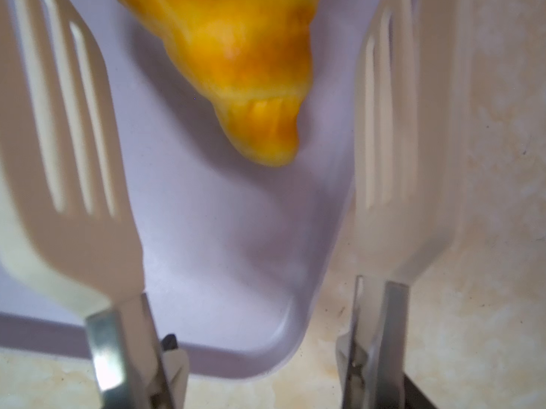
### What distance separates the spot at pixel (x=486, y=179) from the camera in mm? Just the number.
154

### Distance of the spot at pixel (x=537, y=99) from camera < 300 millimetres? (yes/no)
yes

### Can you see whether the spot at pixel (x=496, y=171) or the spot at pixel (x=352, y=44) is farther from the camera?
spot at pixel (x=496, y=171)

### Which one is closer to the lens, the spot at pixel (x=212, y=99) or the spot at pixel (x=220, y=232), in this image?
spot at pixel (x=212, y=99)

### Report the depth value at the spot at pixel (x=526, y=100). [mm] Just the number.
149

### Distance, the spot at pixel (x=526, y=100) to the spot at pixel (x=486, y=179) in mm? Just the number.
45

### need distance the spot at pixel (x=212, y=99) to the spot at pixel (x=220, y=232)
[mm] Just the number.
62

